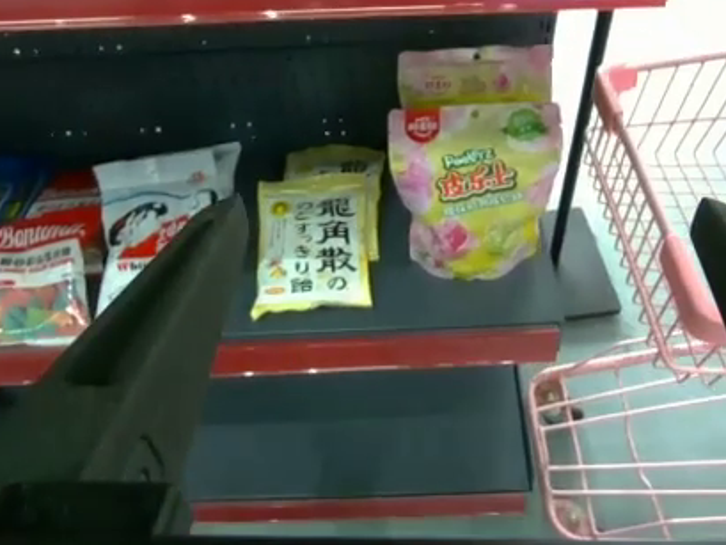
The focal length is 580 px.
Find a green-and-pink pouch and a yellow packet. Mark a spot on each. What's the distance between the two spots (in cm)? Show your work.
Green-and-pink pouch: pixel (476, 165), depth ≈ 57.9 cm
Yellow packet: pixel (315, 245), depth ≈ 67.1 cm
Gap across the image ≈ 19.5 cm
Depth gap = 67.1 − 57.9 = 9.2 cm
Distance = √(gap across the image² + depth gap²) = √(19.5² + 9.2²) = 21.6 cm
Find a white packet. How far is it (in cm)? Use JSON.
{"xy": [148, 221], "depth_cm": 67.6}
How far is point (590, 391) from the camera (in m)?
1.13
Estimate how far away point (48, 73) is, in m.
0.70
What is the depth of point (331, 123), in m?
0.77
